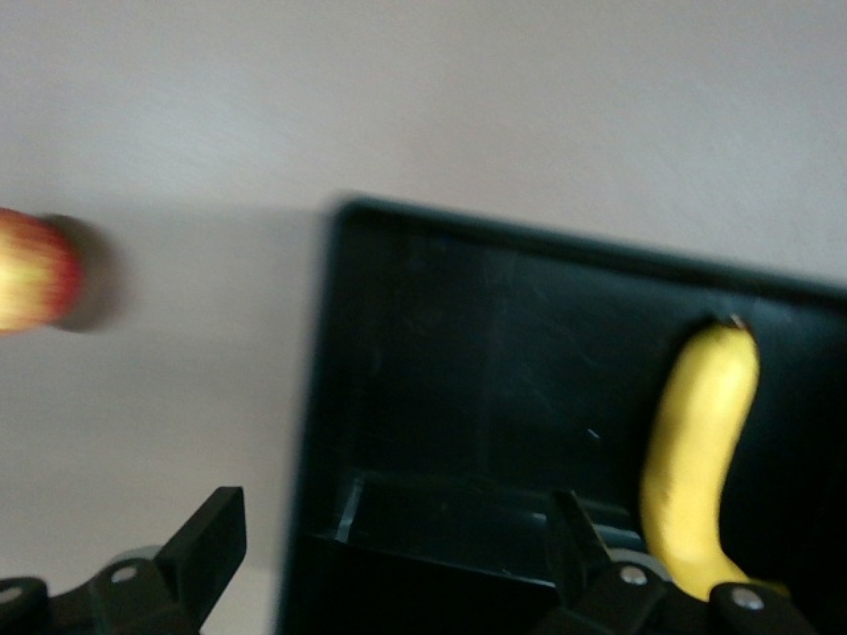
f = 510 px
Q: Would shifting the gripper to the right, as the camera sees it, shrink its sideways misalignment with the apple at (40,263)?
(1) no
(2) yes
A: 1
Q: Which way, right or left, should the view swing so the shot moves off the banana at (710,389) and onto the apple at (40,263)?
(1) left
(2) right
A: 1
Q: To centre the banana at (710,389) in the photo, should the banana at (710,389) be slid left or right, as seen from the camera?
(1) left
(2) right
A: 1
